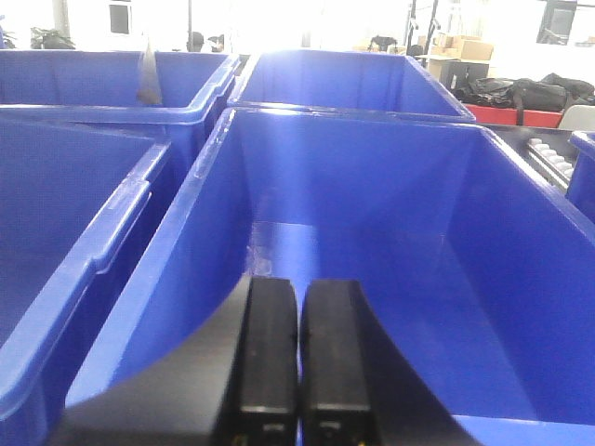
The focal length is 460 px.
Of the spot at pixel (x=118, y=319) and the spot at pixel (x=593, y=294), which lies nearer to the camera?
The spot at pixel (x=118, y=319).
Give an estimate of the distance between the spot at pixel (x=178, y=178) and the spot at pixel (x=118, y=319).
About 285 mm.
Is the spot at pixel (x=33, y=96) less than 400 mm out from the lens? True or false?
False.
